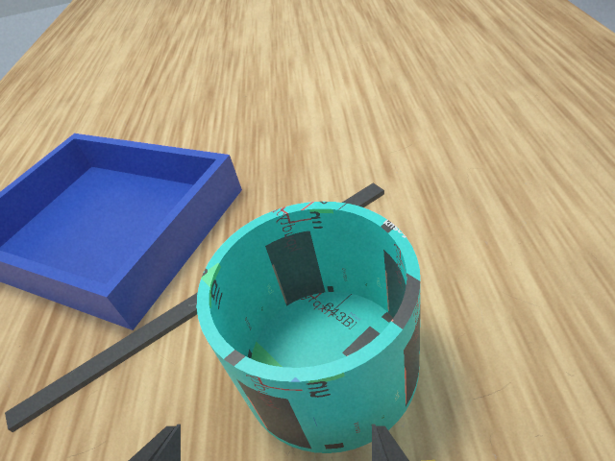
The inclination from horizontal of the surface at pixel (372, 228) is 89 degrees.
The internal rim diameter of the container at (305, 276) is 73 millimeters.
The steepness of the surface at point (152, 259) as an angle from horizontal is 90 degrees.
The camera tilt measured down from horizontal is 44 degrees.
